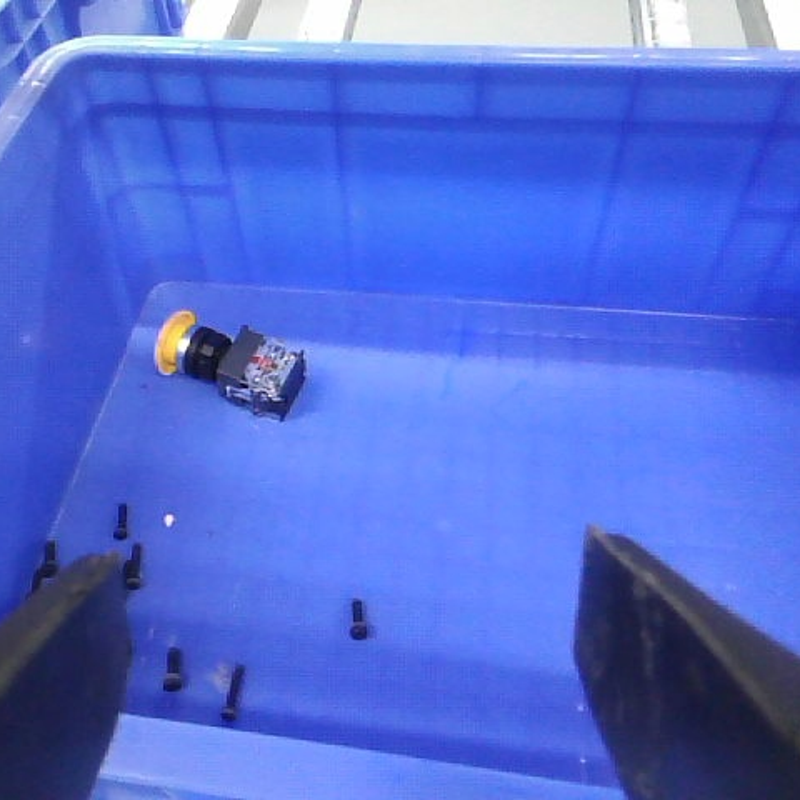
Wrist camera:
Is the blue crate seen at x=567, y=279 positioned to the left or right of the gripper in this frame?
It's right for the blue crate seen at x=567, y=279.
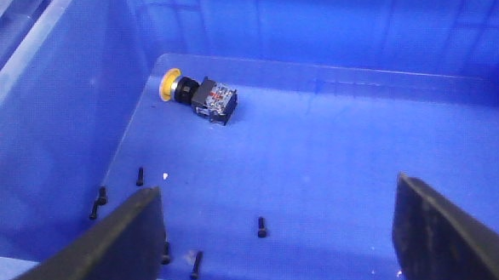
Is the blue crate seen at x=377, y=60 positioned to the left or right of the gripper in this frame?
It's right for the blue crate seen at x=377, y=60.
